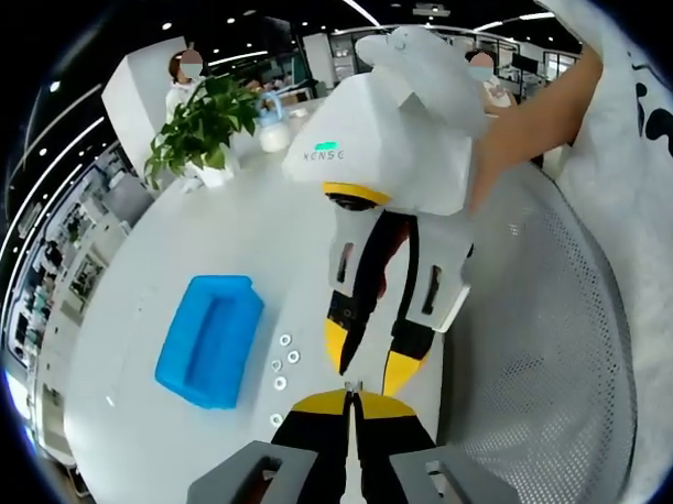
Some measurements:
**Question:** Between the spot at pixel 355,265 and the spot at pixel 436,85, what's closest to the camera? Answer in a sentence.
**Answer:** The spot at pixel 436,85 is closer to the camera.

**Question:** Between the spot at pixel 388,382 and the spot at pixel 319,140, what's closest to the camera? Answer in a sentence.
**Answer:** The spot at pixel 319,140 is closer to the camera.

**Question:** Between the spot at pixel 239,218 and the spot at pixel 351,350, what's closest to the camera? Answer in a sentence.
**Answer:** The spot at pixel 351,350 is closer to the camera.

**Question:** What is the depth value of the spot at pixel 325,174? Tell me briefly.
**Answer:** Depth: 76 millimeters.

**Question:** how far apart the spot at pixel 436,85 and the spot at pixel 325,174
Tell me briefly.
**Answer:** About 48 millimeters apart.

